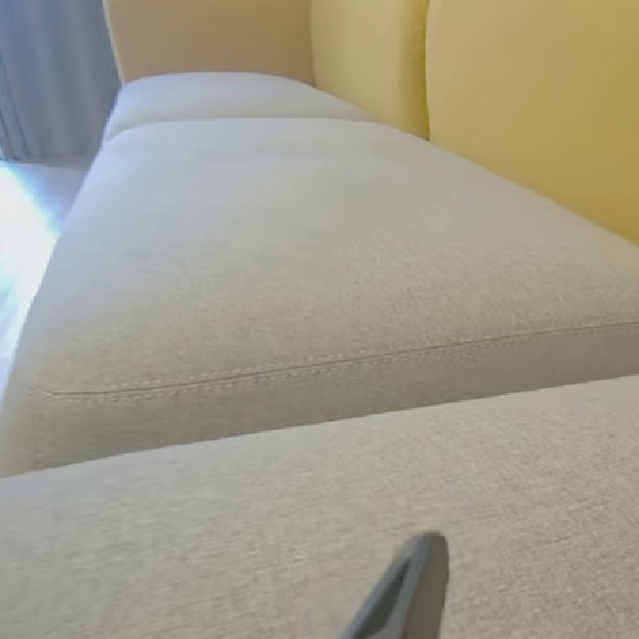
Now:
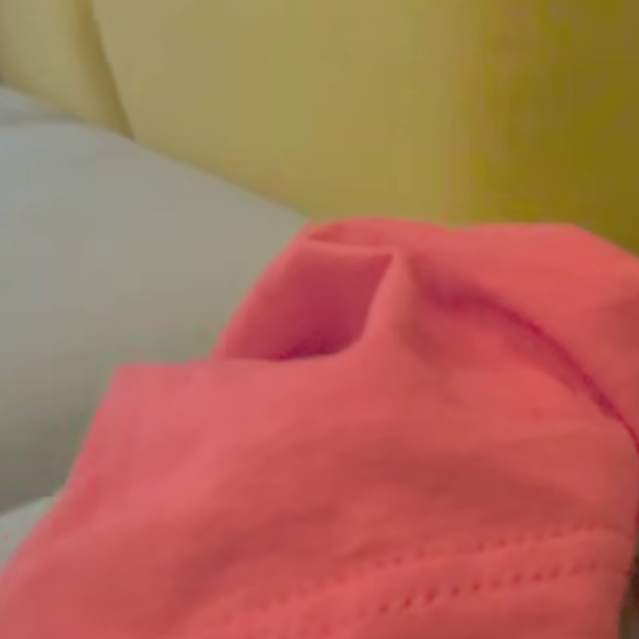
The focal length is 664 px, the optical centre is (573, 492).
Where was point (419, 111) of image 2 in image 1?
out of view
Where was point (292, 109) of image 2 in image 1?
[609, 121]
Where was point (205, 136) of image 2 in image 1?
[506, 144]
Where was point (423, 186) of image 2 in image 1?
out of view
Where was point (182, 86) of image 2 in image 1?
[495, 97]
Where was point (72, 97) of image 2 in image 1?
[383, 103]
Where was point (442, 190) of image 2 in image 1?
out of view
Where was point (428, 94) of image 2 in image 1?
out of view
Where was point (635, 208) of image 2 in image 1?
out of view
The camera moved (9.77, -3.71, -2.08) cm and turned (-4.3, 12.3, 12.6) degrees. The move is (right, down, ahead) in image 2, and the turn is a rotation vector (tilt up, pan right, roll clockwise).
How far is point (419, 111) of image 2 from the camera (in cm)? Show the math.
Match in image 1: out of view, so can't triangulate
Depth by eye ≈ 58.5 cm
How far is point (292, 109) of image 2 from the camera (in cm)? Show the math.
Match in image 1: (609, 121)
Lens distortion: too large to triangulate
Depth by eye ≈ 73.7 cm
